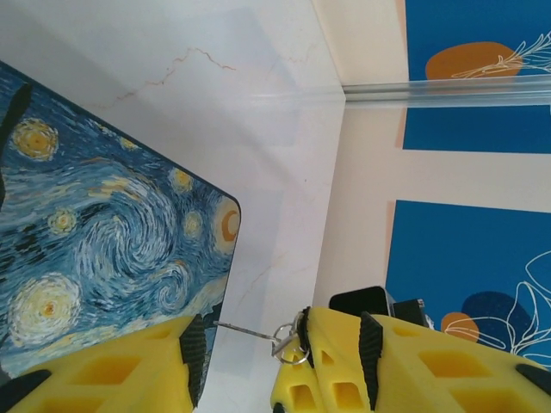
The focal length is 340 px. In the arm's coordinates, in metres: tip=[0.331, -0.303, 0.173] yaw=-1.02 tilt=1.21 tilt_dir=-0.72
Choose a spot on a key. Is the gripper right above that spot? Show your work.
Key: pixel (237, 327)
Going straight down, the gripper lands at: (84, 287)
Error right in the picture: about 0.226 m
Error up in the picture: about -0.157 m
Picture right, in the arm's axes = (cos(yaw), sin(yaw)) = (cos(-1.02), sin(-1.02)) = (0.523, -0.852)
Picture up, in the arm's axes = (-sin(yaw), cos(yaw)) = (0.852, 0.523)
Move = error right * picture right + error up * picture up = 0.226 * (0.523, -0.852) + (-0.157) * (0.852, 0.523) = (-0.016, -0.275) m
Goal = tip + move = (0.331, -0.303) + (-0.016, -0.275) = (0.315, -0.578) m
Distance to move = sqrt((-0.016)^2 + (-0.275)^2) = 0.275 m
Lined up (within 0.02 m)? 0.275 >= 0.02, so no
